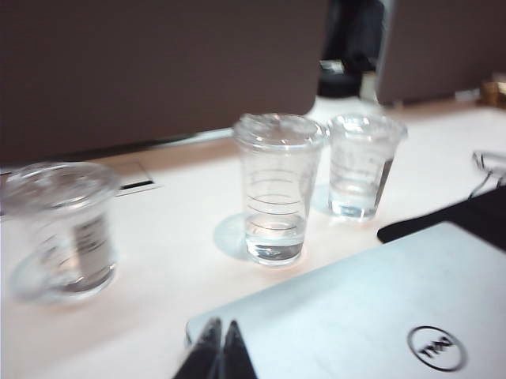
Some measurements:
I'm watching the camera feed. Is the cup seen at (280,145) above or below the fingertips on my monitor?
above
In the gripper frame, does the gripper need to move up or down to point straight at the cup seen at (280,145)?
down
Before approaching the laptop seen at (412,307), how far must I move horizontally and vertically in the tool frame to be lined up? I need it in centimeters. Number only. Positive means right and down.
(14.1, 16.3)
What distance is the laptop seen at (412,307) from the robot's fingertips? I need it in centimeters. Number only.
27.0
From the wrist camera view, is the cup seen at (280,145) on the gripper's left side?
no
